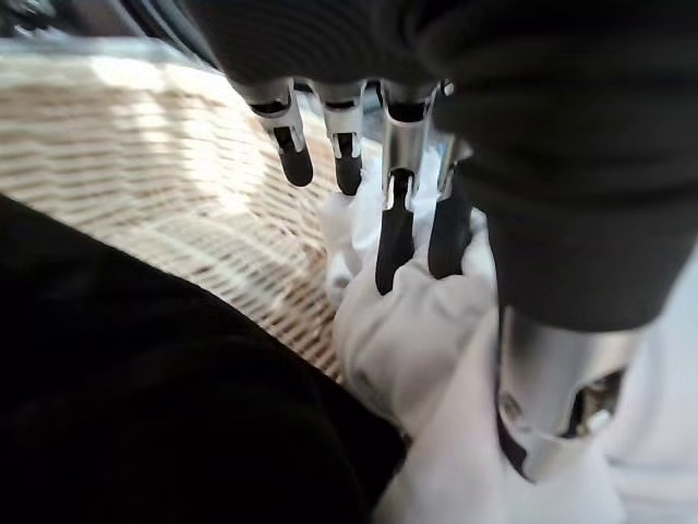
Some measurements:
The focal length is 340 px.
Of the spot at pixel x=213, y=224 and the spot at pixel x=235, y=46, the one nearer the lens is the spot at pixel x=235, y=46.
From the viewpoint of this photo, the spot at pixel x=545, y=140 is 4.8 cm away.
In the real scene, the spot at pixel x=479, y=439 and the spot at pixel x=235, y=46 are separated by 10.5 cm, point to point.
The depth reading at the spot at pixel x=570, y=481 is 9.7 cm.
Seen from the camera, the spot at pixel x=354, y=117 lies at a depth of 13.7 cm.
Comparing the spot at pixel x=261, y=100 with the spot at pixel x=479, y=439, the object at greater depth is the spot at pixel x=261, y=100.
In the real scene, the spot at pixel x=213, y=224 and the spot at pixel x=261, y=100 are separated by 15.4 cm, point to point.
